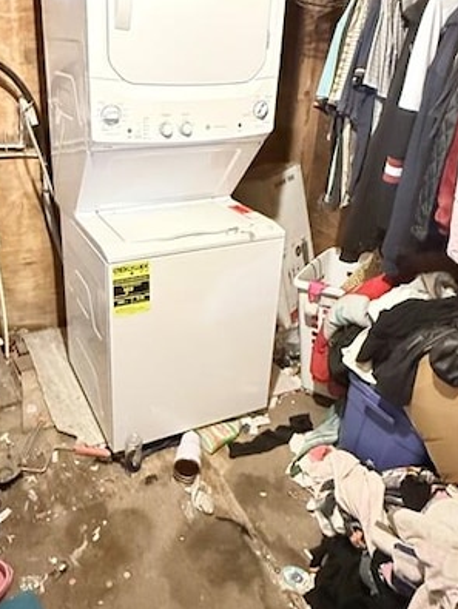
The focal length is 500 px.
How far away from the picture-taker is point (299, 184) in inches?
104

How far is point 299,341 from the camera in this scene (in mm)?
2324

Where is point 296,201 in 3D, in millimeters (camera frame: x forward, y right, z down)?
(2647, 339, -561)

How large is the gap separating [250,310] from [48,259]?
44.1 inches

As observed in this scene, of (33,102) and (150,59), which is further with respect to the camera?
(33,102)

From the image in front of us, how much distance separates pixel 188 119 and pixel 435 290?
40.1 inches

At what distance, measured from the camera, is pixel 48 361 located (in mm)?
2256

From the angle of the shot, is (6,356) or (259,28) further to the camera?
(6,356)

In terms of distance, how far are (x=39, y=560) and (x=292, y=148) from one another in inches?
86.8

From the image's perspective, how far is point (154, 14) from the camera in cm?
139

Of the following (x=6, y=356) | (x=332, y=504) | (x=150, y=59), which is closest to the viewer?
(x=150, y=59)

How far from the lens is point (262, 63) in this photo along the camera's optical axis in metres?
1.65

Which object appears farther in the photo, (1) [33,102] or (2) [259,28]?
(1) [33,102]

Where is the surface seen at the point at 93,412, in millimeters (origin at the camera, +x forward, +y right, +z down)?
(2004, -555, 418)

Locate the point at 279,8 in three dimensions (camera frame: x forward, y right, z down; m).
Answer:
(1.60, 0.16, -0.99)

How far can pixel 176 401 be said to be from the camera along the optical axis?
1.85 meters

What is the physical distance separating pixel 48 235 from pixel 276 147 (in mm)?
1311

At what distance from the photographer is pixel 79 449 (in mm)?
1854

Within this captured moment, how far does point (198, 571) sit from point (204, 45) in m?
1.60

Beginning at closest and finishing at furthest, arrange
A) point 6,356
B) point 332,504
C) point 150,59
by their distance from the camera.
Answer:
point 150,59, point 332,504, point 6,356

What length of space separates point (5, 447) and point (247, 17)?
1746 mm

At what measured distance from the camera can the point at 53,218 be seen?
7.32 feet

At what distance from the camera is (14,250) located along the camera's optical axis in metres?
2.26
